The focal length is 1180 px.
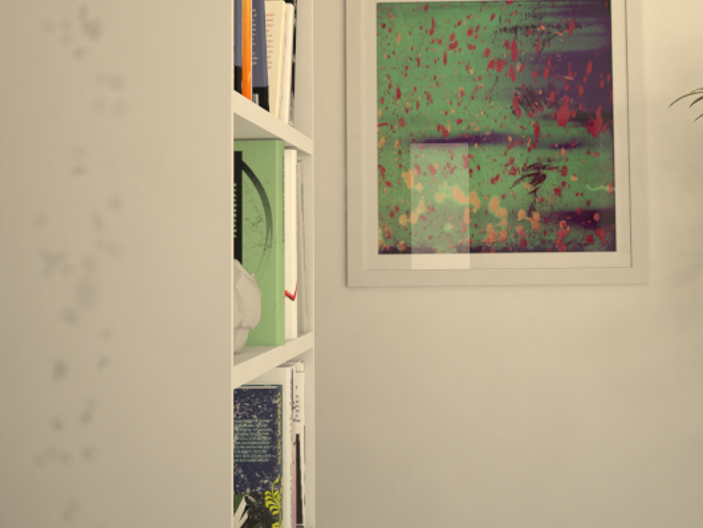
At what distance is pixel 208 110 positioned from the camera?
59.9 inches

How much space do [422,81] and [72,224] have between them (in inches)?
71.8

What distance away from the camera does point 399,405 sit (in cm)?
325

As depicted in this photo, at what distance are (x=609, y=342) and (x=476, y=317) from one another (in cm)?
37

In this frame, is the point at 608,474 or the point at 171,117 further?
the point at 608,474

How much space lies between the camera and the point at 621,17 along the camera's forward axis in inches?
124

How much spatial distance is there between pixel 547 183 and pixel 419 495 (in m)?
0.92

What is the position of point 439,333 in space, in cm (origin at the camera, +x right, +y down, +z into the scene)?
(24, 19, 324)

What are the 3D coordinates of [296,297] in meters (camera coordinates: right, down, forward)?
(-0.09, 0.06, 2.03)

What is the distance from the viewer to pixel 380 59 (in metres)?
3.23

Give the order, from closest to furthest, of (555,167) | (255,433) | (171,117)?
(171,117), (255,433), (555,167)

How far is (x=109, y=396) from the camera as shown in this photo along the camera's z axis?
154 centimetres

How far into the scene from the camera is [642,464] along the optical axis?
3173 millimetres

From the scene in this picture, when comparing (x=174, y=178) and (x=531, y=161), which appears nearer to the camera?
(x=174, y=178)

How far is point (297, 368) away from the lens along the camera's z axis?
84.4 inches

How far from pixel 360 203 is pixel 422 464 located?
731 mm

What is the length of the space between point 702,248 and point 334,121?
1.07 meters

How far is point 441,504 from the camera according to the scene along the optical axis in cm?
324

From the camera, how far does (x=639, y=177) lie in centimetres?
315

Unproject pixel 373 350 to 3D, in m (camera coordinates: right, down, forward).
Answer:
(0.06, 0.24, 3.26)

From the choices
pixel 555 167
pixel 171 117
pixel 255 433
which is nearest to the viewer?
pixel 171 117

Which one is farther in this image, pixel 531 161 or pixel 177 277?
pixel 531 161

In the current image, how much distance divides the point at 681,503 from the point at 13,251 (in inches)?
86.0
